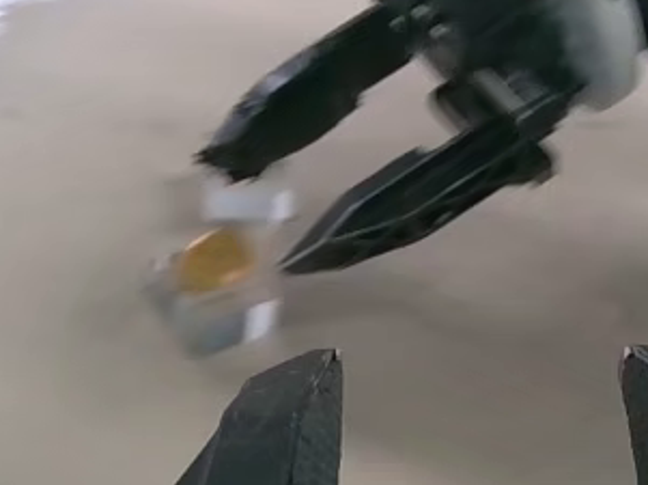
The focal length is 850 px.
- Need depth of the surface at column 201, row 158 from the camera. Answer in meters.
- around 0.28 m
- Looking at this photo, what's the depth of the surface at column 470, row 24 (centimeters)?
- around 24 cm
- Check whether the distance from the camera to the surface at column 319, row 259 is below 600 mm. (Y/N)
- Y
